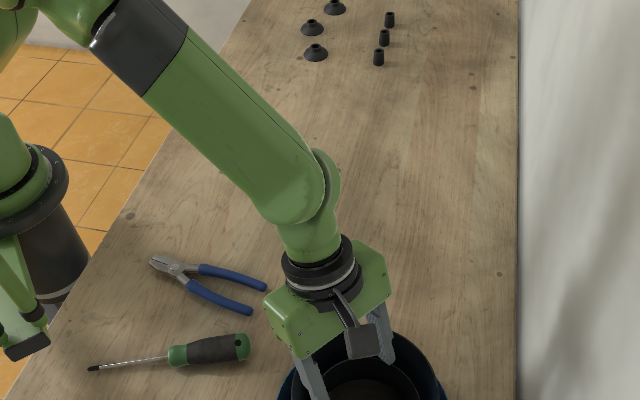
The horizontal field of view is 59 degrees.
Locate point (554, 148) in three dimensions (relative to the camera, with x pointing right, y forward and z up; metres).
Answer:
(0.277, 0.673, 0.061)

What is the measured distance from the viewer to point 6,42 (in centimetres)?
48.2

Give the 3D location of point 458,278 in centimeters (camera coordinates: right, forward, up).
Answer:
(19.0, 78.1, -10.8)

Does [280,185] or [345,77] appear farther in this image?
[345,77]

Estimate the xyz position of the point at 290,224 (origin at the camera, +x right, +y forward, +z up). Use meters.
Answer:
(-0.023, 0.436, -0.019)

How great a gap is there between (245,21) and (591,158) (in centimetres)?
92.3

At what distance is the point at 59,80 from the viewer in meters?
2.548

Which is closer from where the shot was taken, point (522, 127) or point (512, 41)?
point (522, 127)

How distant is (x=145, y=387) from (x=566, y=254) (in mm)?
503

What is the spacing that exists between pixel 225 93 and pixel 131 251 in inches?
19.61

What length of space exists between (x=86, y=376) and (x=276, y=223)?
41.9 cm

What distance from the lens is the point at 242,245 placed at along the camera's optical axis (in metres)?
0.835

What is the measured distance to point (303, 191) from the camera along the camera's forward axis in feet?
1.393

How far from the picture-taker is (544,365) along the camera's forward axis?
1.860 feet

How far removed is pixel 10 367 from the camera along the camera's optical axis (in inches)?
63.54

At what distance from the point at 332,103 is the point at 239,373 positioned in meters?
0.538

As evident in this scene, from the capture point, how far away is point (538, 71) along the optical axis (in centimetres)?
87.4

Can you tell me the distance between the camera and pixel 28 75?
2.584 metres

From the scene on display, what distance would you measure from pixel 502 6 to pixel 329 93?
0.483 metres

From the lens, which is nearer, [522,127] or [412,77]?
[522,127]

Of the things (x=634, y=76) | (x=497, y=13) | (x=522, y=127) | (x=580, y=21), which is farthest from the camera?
(x=497, y=13)

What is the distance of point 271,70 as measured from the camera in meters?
1.128

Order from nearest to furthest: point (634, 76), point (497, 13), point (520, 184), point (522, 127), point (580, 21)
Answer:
point (634, 76)
point (580, 21)
point (520, 184)
point (522, 127)
point (497, 13)
